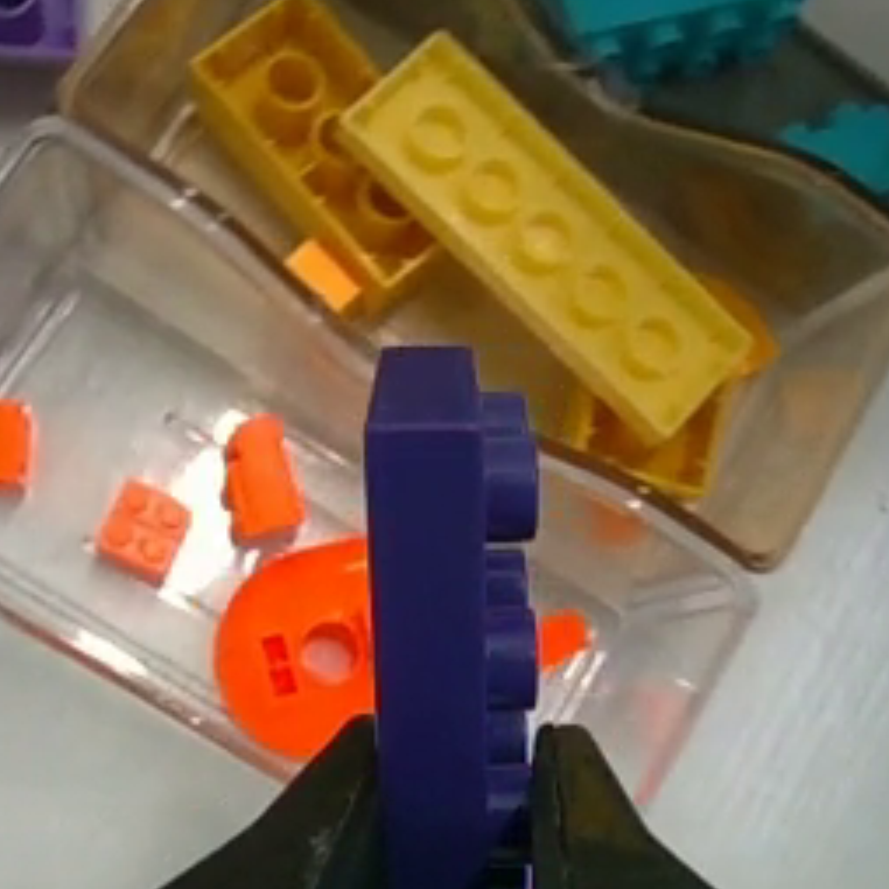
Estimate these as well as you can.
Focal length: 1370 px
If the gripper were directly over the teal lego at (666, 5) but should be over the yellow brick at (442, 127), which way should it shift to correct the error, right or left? left
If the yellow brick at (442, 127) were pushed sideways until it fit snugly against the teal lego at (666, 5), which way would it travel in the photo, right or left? right
